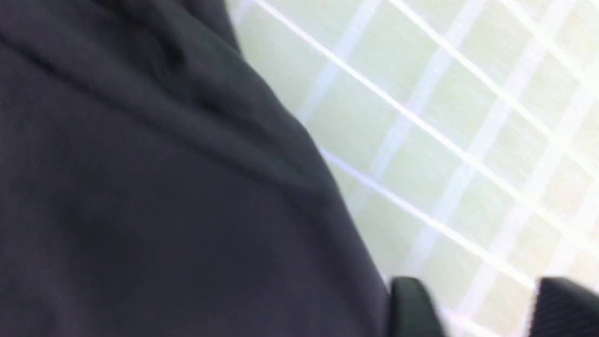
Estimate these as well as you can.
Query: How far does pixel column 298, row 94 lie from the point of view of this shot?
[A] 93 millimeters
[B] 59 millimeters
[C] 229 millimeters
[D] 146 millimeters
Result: C
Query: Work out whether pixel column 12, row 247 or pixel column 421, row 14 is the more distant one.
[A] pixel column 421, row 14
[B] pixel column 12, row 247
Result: A
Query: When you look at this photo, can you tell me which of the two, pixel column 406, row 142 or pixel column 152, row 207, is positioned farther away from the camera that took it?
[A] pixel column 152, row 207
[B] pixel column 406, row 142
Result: B
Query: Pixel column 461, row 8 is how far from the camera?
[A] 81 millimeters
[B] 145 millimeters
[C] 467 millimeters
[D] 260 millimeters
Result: D
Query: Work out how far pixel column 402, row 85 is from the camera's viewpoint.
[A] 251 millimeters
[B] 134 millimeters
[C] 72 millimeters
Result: A
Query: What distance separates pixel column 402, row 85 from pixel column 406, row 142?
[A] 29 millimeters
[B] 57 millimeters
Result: A
